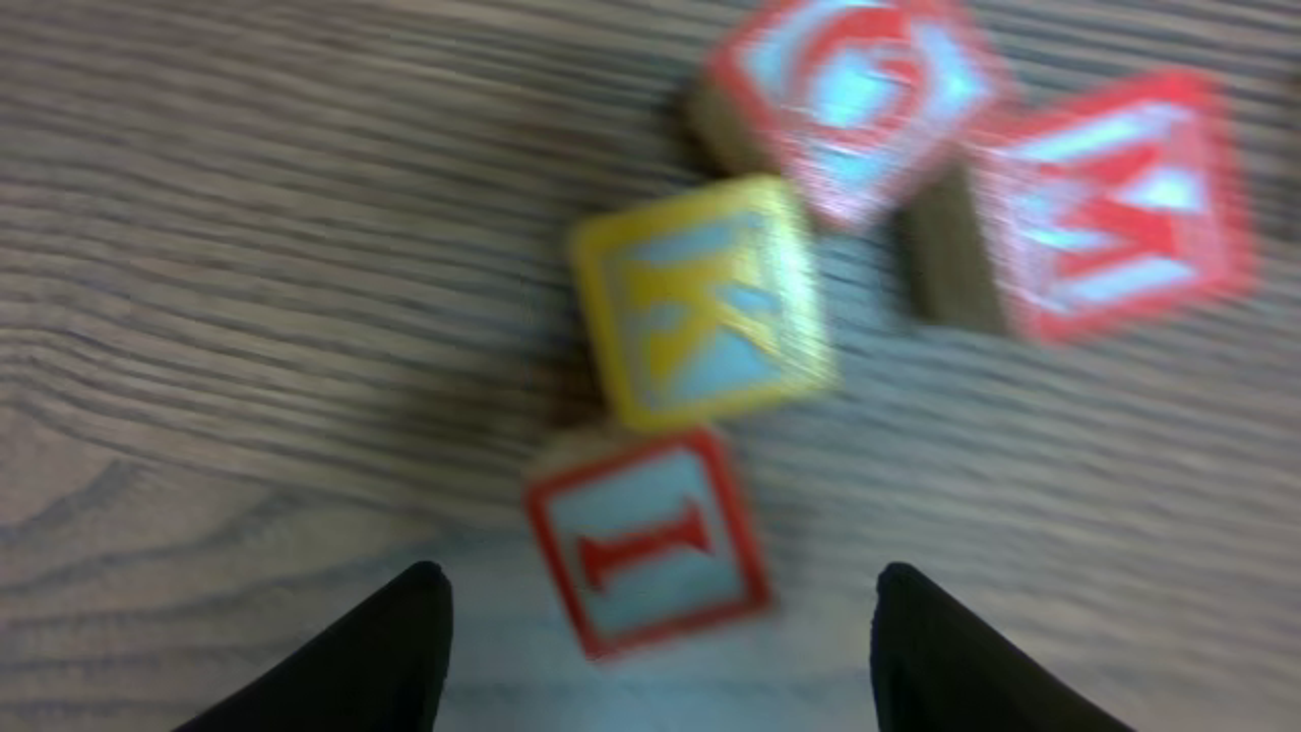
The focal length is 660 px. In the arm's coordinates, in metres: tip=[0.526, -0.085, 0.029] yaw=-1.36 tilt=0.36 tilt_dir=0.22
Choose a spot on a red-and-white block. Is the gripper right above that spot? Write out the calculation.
Red-and-white block: at (639, 511)
Where the gripper would land: (646, 600)
Offset right in the picture ~ -0.001 m
Offset up in the picture ~ 0.014 m
Picture right, in the arm's axes = (cos(yaw), sin(yaw)) = (cos(-1.36), sin(-1.36)) = (0.209, -0.978)
Picture up, in the arm's axes = (-sin(yaw), cos(yaw)) = (0.978, 0.209)
Move = offset right * picture right + offset up * picture up = -0.001 * (0.209, -0.978) + 0.014 * (0.978, 0.209) = (0.013, 0.004) m
New position = tip + move = (0.526, -0.085) + (0.013, 0.004) = (0.539, -0.081) m
Length of the move = sqrt(0.013**2 + 0.004**2) = 0.014 m
Lined up (within 0.02 m)? 0.014 < 0.02, so yes
